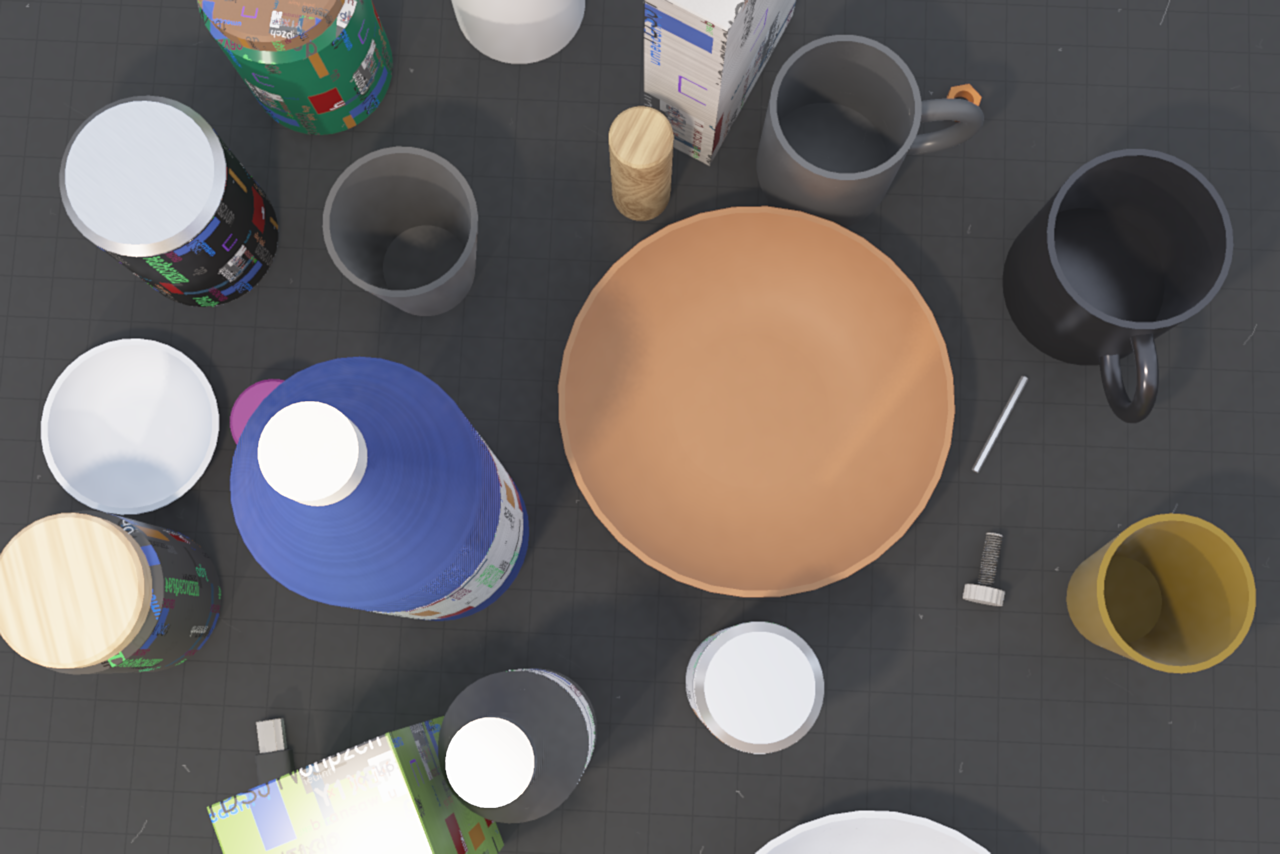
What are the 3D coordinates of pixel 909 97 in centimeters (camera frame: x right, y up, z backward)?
(12.6, 15.4, -72.8)

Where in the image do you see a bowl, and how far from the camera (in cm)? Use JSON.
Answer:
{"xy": [129, 426], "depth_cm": 78.1}

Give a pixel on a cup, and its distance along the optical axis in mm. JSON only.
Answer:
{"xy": [404, 229], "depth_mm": 793}

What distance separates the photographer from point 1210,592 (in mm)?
718

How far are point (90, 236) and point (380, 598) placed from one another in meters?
0.258

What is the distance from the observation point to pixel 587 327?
2.481 ft

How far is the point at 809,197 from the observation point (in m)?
0.750

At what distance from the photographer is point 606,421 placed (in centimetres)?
76.8

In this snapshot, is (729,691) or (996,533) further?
(996,533)

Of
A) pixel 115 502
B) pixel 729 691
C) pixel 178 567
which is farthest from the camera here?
pixel 115 502

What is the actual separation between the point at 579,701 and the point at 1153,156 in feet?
1.173

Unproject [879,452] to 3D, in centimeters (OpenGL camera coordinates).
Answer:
(11.8, -1.3, -76.9)

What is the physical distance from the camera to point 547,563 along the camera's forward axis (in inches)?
30.48

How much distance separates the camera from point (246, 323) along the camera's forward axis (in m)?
0.792

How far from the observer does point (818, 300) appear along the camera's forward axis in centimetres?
78.2

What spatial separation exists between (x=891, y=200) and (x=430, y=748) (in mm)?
364

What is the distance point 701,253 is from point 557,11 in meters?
0.138

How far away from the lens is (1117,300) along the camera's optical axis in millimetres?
789

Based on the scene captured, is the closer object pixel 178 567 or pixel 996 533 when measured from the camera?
pixel 178 567
